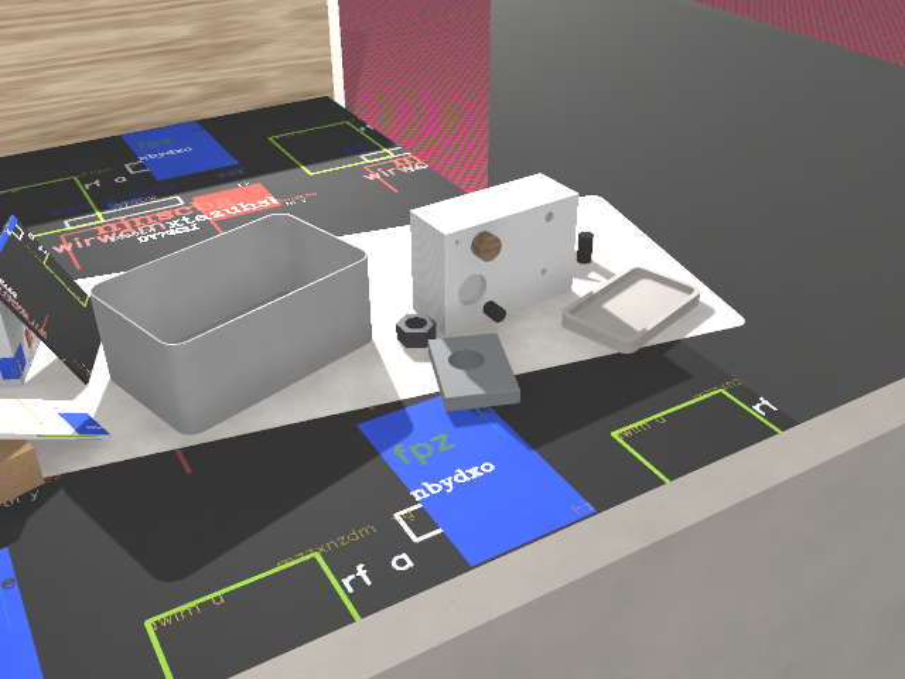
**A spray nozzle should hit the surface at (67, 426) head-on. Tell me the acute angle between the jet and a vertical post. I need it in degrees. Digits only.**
30

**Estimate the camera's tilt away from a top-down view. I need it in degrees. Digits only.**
57

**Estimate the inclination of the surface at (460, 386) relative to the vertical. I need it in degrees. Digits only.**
90

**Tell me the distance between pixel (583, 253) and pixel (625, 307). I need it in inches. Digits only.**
4

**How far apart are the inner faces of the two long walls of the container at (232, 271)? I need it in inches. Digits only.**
5

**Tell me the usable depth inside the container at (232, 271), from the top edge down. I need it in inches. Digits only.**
3

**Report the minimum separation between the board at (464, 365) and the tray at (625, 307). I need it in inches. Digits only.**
3

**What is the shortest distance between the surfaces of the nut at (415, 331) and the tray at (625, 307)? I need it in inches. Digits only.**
5

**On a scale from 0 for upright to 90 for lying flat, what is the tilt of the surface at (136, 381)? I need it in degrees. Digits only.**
0

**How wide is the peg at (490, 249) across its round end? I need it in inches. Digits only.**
1

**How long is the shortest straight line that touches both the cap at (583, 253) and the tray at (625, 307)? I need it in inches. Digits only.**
2

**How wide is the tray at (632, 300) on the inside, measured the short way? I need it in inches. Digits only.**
3

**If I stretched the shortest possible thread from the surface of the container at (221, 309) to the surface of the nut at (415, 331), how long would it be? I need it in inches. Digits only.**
1

